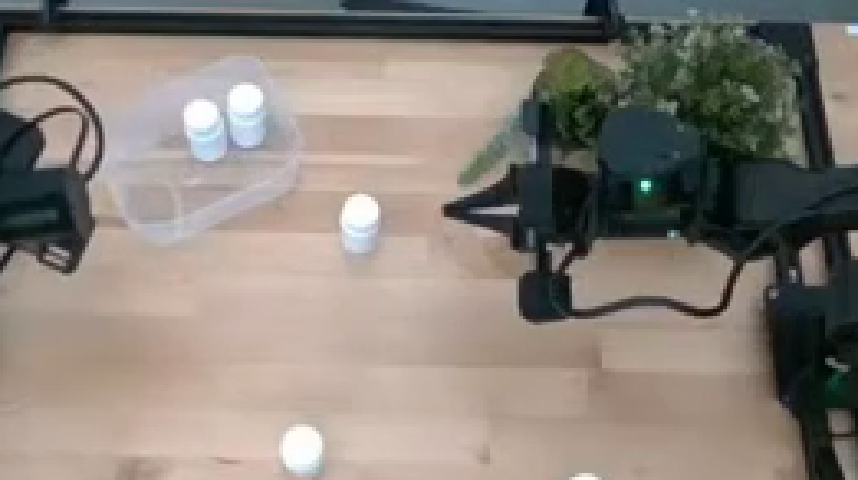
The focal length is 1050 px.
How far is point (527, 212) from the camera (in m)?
0.824
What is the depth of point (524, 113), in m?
0.885
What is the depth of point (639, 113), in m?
0.793
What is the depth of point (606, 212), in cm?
85.0
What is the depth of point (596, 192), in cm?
85.6
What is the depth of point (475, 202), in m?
0.911
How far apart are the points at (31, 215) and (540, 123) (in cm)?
41.8
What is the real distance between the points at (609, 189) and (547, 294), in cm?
10.0
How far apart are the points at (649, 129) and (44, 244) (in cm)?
51.6
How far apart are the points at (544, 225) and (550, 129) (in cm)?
10.6
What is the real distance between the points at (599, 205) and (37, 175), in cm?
44.4
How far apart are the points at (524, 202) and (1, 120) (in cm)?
44.2
